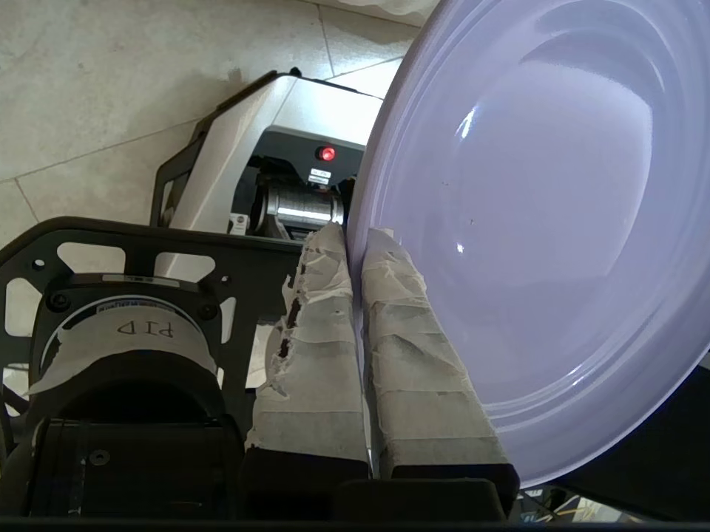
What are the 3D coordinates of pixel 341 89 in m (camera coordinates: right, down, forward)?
(-0.026, -0.315, 0.857)

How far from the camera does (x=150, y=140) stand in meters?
0.967

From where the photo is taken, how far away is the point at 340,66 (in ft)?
3.544

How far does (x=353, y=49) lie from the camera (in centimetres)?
107.7

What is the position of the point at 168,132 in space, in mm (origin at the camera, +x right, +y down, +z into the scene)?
(-392, -280, 976)

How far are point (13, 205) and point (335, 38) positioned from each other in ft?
2.484

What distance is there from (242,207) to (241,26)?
1.275 feet

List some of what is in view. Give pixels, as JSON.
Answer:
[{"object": "lavender plate", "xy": [548, 221]}]

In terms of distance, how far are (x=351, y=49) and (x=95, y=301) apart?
986mm

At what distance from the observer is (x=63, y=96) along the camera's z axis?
0.878 meters

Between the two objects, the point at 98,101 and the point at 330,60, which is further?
the point at 330,60

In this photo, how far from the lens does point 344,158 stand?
894 mm

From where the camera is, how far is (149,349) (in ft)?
0.648

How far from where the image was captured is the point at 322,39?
41.09 inches

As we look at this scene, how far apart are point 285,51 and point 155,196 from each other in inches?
16.86

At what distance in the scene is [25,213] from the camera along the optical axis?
0.913 metres

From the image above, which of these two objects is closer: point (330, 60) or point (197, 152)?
point (197, 152)
